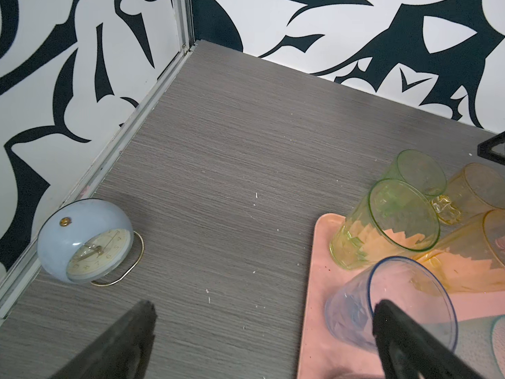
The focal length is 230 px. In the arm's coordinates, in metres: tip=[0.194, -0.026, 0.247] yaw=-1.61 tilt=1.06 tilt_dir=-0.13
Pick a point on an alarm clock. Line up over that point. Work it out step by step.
Alarm clock: pixel (87, 234)
Going straight down, the gripper lands at: (229, 338)
Gap right in the image ≈ -0.160 m
Gap up in the image ≈ 0.085 m
Image right, in the arm's axes = (cos(yaw), sin(yaw)) = (cos(-1.61), sin(-1.61)) = (-0.039, -0.999)
Image up, in the arm's axes = (-sin(yaw), cos(yaw)) = (0.999, -0.039)
Move = gap right × image right + gap up × image up = -0.160 × (-0.039, -0.999) + 0.085 × (0.999, -0.039) = (0.091, 0.157) m
New position = tip + move = (0.194, -0.026) + (0.091, 0.157) = (0.285, 0.131) m
Distance to move = √(0.091² + 0.157²) = 0.181 m
Lined up before moving (within 0.02 m)? 0.181 ≥ 0.02, so no
